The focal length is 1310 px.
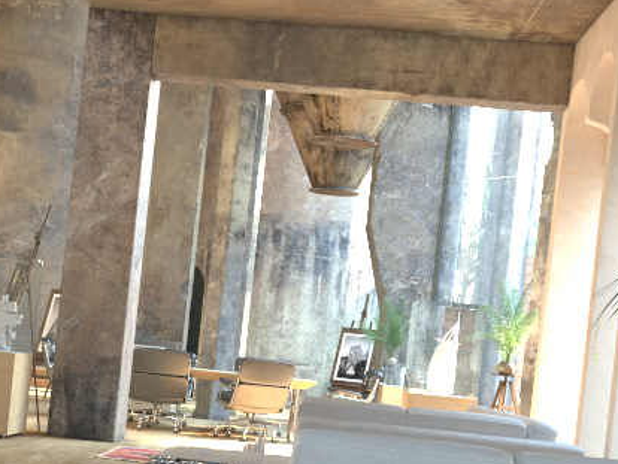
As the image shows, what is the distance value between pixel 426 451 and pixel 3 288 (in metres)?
42.1

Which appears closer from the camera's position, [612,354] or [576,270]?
[612,354]

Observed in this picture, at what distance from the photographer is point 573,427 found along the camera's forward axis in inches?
457

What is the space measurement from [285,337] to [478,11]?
14557 millimetres

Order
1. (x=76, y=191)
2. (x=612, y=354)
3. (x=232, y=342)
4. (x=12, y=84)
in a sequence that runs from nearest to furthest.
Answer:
(x=612, y=354)
(x=76, y=191)
(x=232, y=342)
(x=12, y=84)

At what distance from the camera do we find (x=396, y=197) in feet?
59.9

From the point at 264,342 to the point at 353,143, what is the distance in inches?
355

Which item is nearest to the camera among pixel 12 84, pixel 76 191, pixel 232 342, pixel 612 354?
pixel 612 354

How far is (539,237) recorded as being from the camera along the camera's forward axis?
53.2 ft

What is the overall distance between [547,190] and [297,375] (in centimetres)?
980

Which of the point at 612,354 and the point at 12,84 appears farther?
the point at 12,84

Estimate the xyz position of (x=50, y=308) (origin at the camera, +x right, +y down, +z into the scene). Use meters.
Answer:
(-3.43, 1.00, 17.18)

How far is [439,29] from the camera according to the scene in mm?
11700

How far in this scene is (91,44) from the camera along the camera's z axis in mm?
11873

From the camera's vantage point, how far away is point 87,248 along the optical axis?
11691mm

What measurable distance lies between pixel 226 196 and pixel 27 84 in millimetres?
9055

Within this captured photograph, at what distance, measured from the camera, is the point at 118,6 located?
1179cm

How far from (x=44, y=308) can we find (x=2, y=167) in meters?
2.83

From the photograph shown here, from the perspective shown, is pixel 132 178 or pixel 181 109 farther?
pixel 181 109

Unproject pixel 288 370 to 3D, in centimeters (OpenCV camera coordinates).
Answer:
(-21, 146, 1384)

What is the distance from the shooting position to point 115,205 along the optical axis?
1173cm

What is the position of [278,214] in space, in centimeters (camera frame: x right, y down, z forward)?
(-60, -33, 2522)

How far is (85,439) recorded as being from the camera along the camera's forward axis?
454 inches
